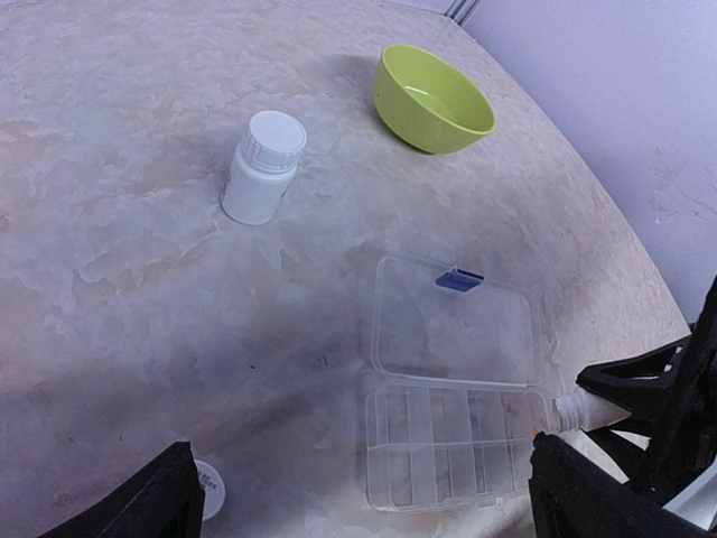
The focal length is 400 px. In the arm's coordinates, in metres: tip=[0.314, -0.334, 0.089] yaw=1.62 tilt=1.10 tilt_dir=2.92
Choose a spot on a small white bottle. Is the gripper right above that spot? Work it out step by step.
Small white bottle: pixel (267, 154)
Where the gripper would land: (280, 477)
Gap right in the image: about -0.033 m
Gap up in the image: about 0.128 m
Image right, in the arm's axes = (cos(yaw), sin(yaw)) = (cos(1.62), sin(1.62)) = (-0.049, 0.999)
Image up, in the arm's axes = (-sin(yaw), cos(yaw)) = (-0.999, -0.049)
Move = gap right * image right + gap up * image up = -0.033 * (-0.049, 0.999) + 0.128 * (-0.999, -0.049) = (-0.126, -0.039) m
Goal = tip + move = (0.314, -0.334) + (-0.126, -0.039) = (0.188, -0.373) m
Distance to move = sqrt((-0.126)^2 + (-0.039)^2) = 0.132 m
Lined up (within 0.02 m)? 0.132 >= 0.02, so no
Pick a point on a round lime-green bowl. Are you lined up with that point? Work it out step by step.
Round lime-green bowl: pixel (446, 123)
Where the gripper would land: (280, 477)
Gap right in the image: about 0.085 m
Gap up in the image: about 0.222 m
Image right, in the arm's axes = (cos(yaw), sin(yaw)) = (cos(1.62), sin(1.62)) = (-0.049, 0.999)
Image up, in the arm's axes = (-sin(yaw), cos(yaw)) = (-0.999, -0.049)
Move = gap right * image right + gap up * image up = 0.085 * (-0.049, 0.999) + 0.222 * (-0.999, -0.049) = (-0.226, 0.074) m
Goal = tip + move = (0.314, -0.334) + (-0.226, 0.074) = (0.088, -0.260) m
Distance to move = sqrt((-0.226)^2 + 0.074^2) = 0.238 m
Lined up (within 0.02 m)? 0.238 >= 0.02, so no
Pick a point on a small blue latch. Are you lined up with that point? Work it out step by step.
Small blue latch: pixel (462, 280)
Where the gripper would land: (280, 477)
Gap right in the image: about 0.104 m
Gap up in the image: about 0.116 m
Image right, in the arm's axes = (cos(yaw), sin(yaw)) = (cos(1.62), sin(1.62)) = (-0.049, 0.999)
Image up, in the arm's axes = (-sin(yaw), cos(yaw)) = (-0.999, -0.049)
Move = gap right * image right + gap up * image up = 0.104 * (-0.049, 0.999) + 0.116 * (-0.999, -0.049) = (-0.121, 0.098) m
Goal = tip + move = (0.314, -0.334) + (-0.121, 0.098) = (0.193, -0.236) m
Distance to move = sqrt((-0.121)^2 + 0.098^2) = 0.156 m
Lined up (within 0.02 m)? 0.156 >= 0.02, so no
